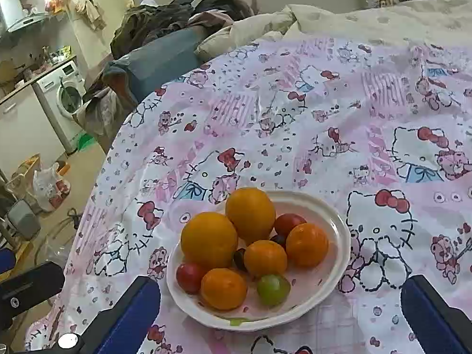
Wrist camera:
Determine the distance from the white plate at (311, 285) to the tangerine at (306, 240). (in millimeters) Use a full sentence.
The actual distance between the white plate at (311, 285) and the tangerine at (306, 240) is close to 45 millimeters.
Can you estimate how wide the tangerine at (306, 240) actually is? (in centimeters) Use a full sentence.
The tangerine at (306, 240) is roughly 4.3 centimeters across.
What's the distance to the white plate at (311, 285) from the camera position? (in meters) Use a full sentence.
The white plate at (311, 285) appears at a camera distance of 0.274 meters.
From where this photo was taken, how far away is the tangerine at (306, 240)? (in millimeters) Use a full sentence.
The depth of the tangerine at (306, 240) is 286 millimeters.
